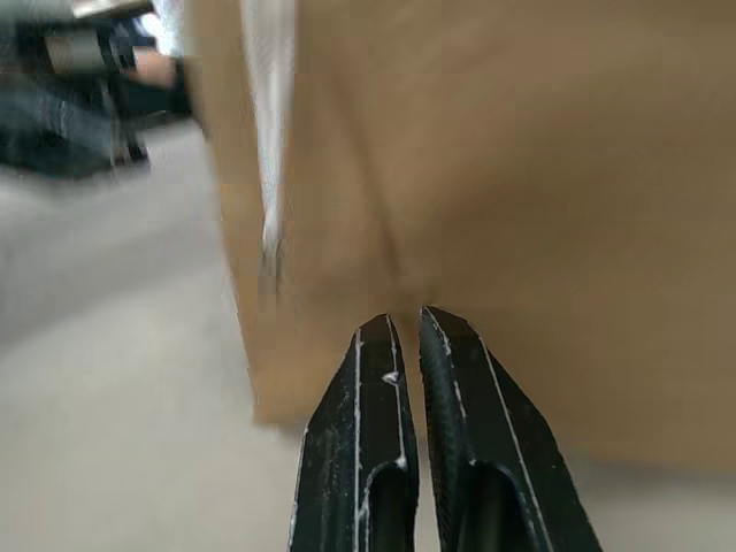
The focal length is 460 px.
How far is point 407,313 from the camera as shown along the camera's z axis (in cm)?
9.9

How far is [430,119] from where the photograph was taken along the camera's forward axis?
0.085m

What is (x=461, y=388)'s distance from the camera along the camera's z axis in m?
0.068

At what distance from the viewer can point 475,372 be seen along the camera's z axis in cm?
7.1

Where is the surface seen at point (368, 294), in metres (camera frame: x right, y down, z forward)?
(0.001, 0.004, 0.101)

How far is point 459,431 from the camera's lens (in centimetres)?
6.2

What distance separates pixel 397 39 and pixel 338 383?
0.060 metres

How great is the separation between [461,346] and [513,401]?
0.042 ft

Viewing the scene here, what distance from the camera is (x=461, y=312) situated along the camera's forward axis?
0.096 metres

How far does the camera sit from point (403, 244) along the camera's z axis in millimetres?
97

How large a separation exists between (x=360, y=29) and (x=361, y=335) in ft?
0.180

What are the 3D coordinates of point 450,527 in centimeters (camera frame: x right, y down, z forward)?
(1.3, 3.6, 6.5)

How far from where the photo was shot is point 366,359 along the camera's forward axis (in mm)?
76

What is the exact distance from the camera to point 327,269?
0.101 m

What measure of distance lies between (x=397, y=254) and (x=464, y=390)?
1.50 inches

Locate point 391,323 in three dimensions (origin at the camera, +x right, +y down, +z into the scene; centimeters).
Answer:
(0.6, 0.9, 8.5)

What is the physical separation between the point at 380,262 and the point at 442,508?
0.162ft
